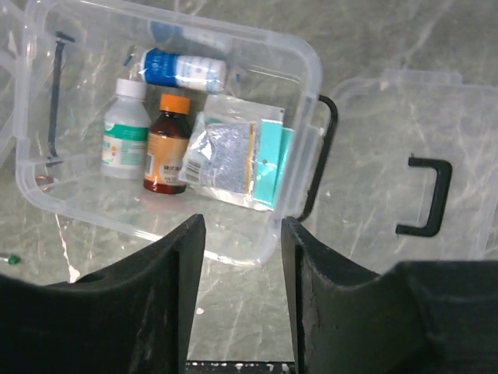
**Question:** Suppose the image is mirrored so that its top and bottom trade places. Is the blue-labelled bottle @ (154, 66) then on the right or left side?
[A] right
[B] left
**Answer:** B

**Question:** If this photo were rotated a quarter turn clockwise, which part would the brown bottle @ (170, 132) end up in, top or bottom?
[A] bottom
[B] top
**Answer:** B

